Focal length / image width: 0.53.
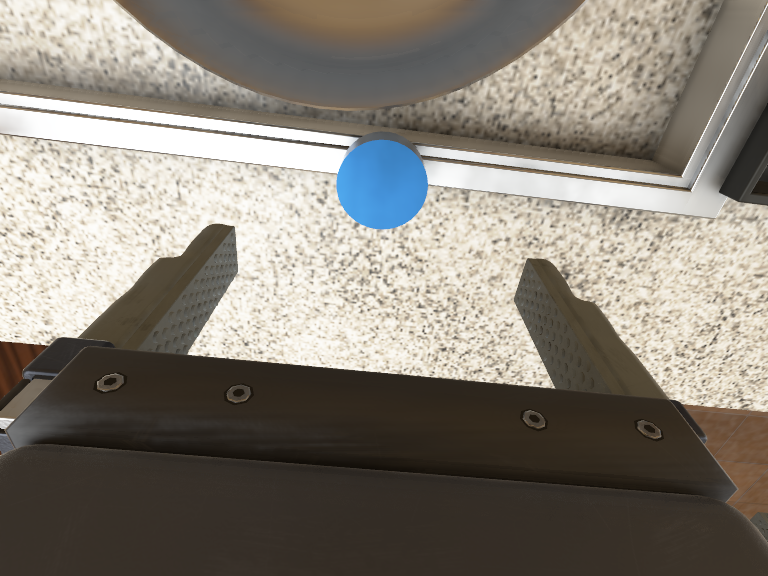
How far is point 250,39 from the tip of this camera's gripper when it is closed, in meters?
0.18

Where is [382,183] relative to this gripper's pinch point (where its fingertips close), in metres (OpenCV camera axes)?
(0.000, -0.059, 0.109)

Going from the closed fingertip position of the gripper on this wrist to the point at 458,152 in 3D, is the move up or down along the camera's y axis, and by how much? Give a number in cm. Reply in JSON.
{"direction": "up", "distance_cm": 8.5}

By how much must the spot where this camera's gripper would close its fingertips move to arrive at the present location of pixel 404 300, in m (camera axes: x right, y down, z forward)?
(0.021, 0.021, 0.240)

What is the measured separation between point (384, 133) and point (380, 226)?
0.06 metres

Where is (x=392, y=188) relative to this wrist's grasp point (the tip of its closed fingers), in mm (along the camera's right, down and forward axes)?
(7, -56, 111)

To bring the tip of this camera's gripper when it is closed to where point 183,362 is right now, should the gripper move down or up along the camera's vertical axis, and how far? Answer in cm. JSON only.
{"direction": "down", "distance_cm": 2.3}

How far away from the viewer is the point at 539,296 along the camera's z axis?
14.5 centimetres

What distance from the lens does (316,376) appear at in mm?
75

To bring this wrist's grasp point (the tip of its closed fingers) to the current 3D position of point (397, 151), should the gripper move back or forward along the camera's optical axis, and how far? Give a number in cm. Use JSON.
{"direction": "forward", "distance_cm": 9.8}

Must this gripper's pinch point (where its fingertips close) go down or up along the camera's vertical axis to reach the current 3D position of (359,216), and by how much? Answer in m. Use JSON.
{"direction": "up", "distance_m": 0.039}

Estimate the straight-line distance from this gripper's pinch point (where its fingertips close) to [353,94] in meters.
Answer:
0.12

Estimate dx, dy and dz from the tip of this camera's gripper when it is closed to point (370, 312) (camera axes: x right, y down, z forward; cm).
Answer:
(-1.2, 3.3, 24.8)

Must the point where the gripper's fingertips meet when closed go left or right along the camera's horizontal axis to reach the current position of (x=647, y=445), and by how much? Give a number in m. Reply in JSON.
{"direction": "right", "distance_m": 0.046}

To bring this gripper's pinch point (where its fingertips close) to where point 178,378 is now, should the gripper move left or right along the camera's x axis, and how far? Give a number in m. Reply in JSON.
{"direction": "left", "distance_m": 0.034}

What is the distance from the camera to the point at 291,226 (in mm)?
364

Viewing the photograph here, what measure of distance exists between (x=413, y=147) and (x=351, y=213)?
0.196 ft

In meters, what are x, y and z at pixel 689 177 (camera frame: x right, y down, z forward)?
(0.219, -0.079, 0.299)

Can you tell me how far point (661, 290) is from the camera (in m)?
0.40

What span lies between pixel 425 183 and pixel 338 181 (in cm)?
5.7
